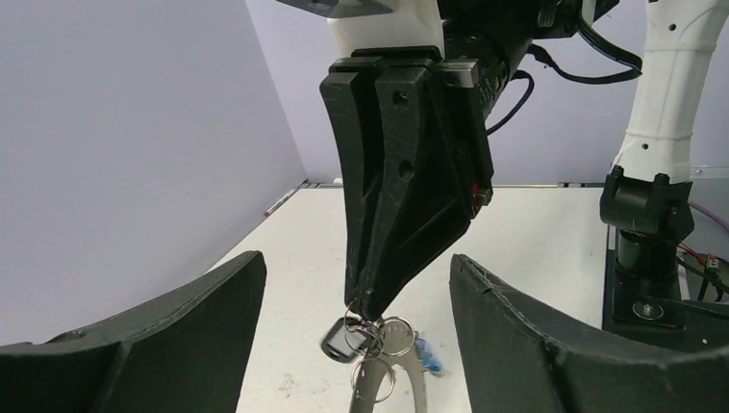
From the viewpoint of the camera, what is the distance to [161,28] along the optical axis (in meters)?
0.789

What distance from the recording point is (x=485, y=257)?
0.656m

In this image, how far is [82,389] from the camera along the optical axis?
0.057 meters

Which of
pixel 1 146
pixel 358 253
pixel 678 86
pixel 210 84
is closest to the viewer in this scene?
pixel 358 253

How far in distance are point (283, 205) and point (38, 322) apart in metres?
0.530

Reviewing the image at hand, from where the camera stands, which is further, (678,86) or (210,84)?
(210,84)

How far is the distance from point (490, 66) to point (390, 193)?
96 mm

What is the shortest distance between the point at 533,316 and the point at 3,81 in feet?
2.514

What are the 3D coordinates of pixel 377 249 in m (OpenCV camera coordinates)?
(0.006, 0.021, 0.204)

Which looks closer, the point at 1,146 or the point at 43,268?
the point at 1,146

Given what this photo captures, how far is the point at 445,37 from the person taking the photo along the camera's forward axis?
0.237 meters

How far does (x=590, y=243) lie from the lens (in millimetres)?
618

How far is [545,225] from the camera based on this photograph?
684 millimetres

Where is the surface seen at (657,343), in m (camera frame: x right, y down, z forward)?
(0.321, 0.150, 0.445)

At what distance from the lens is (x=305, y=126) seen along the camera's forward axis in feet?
3.563

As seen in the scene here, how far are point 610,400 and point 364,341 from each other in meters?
0.176

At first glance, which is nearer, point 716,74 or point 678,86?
point 678,86

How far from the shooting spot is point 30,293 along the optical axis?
2.059 feet

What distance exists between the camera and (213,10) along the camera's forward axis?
889 mm

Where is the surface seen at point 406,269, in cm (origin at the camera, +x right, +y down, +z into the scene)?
(2.2, 3.3, 21.8)

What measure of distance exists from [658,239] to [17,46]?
887 millimetres

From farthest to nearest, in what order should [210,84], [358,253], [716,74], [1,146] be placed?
[210,84]
[716,74]
[1,146]
[358,253]

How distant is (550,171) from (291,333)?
589 mm
